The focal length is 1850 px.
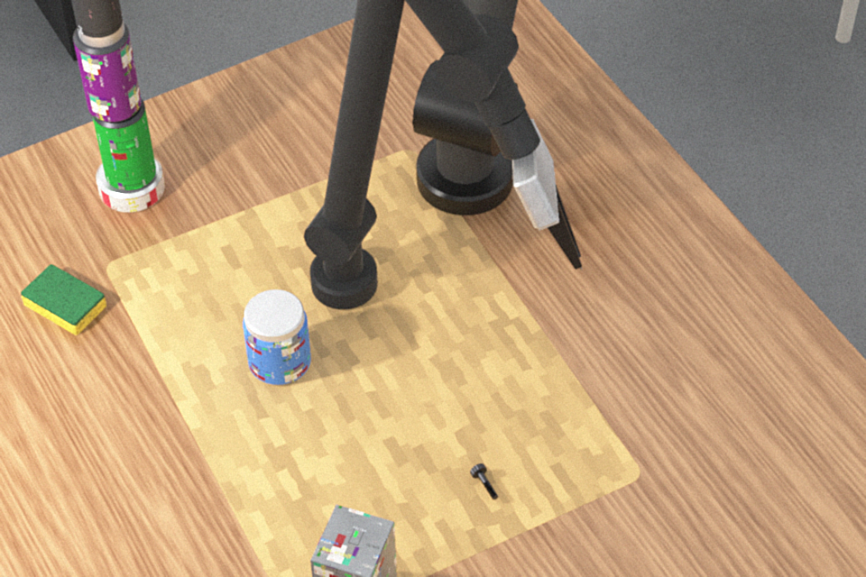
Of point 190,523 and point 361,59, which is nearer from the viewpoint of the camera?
point 361,59

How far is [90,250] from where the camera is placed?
2.346m

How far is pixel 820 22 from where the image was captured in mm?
3539

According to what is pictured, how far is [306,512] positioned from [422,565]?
15.0 cm

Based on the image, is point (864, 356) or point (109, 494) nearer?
point (109, 494)

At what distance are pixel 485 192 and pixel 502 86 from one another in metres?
0.433

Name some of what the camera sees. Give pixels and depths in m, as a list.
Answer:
- jar (277, 337): 2.137 m

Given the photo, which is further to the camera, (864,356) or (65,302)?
(864,356)

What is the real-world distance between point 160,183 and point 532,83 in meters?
0.531

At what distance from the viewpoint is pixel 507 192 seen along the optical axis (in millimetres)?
2384

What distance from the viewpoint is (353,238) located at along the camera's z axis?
2.189 m

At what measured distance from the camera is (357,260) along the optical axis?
7.367 ft

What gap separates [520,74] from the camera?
8.337 ft

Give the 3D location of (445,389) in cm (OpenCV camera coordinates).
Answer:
(1.5, 12.1, 220.4)

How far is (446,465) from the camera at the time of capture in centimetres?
213.6

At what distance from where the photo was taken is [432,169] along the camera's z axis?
2381 mm

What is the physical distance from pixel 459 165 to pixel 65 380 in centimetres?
55.8

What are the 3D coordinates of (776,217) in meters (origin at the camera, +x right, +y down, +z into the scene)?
(0.599, -0.124, 3.226)
